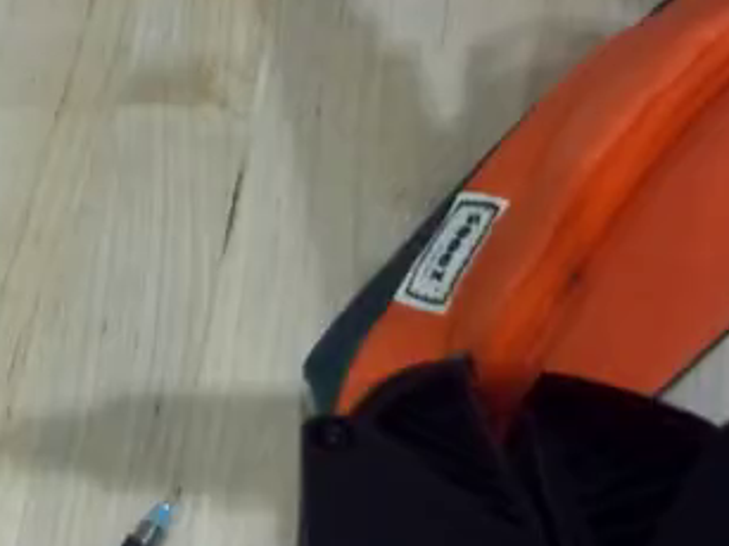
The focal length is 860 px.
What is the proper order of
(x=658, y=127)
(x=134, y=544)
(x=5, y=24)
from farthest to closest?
1. (x=5, y=24)
2. (x=134, y=544)
3. (x=658, y=127)

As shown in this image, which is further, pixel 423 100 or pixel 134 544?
pixel 423 100

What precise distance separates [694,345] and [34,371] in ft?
0.635

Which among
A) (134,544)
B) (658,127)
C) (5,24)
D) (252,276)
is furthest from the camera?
(5,24)

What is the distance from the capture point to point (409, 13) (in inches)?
12.34

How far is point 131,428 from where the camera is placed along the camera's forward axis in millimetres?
265

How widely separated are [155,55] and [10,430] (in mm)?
137

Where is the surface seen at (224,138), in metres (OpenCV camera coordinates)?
(-0.048, -0.046, 0.295)

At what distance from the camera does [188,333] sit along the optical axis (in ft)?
0.903

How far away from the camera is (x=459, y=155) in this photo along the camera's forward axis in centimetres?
29.9

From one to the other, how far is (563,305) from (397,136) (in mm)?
121

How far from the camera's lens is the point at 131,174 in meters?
0.290

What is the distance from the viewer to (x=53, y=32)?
0.303 meters

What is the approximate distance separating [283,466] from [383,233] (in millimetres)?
83

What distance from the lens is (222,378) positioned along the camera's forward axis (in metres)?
0.272

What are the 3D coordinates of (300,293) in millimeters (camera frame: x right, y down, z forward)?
(-21, 7, 282)

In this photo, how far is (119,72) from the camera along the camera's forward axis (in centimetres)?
30.0

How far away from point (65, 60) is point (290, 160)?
0.088m

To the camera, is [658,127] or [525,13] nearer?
[658,127]

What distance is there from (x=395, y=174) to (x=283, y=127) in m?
0.042

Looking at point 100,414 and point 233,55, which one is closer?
point 100,414

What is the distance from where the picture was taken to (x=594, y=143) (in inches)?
7.90

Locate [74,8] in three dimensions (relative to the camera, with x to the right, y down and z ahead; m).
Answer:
(-0.103, -0.094, 0.306)
